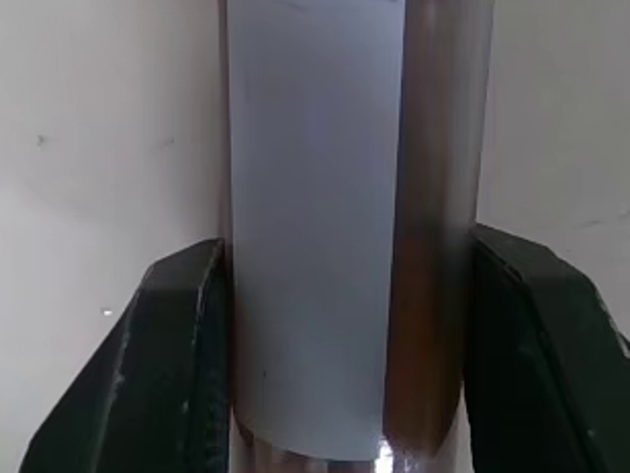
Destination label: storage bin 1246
Next, the distance between the brown tube at (x=358, y=181) and the spot at (x=624, y=52).
4.9cm
quick check: the spot at (x=158, y=469) or the spot at (x=428, y=340) closer to cam?
The spot at (x=158, y=469)
Guess how far the brown tube at (x=358, y=181) is from the lens.
7.5cm
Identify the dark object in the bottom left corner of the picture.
It is one of the gripper's fingers.
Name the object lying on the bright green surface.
The surface is pale, not green.
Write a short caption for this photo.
A robot gripper's dark fingers sit on either side of a shiny grey and brown cylinder above a pale surface.
camera to the spot at (x=82, y=183) distance pls
11.0cm
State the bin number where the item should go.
The item should go in storage bin 1246.
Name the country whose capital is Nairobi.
Kenya
